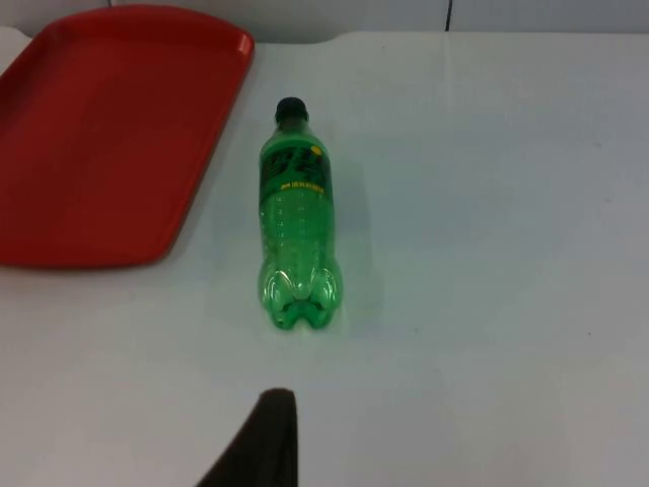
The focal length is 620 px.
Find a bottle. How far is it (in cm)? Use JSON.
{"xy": [300, 284], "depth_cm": 43.7}
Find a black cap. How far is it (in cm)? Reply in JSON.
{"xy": [289, 107], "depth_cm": 57.3}
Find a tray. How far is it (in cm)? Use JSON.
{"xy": [118, 96], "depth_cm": 65.6}
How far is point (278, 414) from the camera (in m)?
0.101
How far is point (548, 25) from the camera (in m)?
0.713
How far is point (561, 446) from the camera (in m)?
0.400
